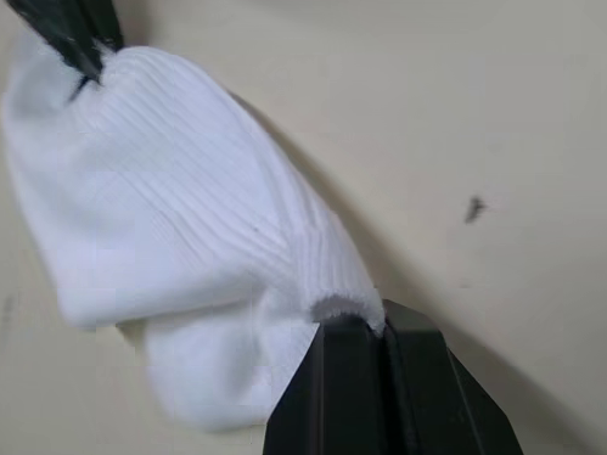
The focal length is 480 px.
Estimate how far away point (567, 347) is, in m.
0.093
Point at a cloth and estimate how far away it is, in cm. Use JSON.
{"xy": [168, 213], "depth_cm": 12.7}
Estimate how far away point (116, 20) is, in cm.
17.2
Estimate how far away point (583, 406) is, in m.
0.089
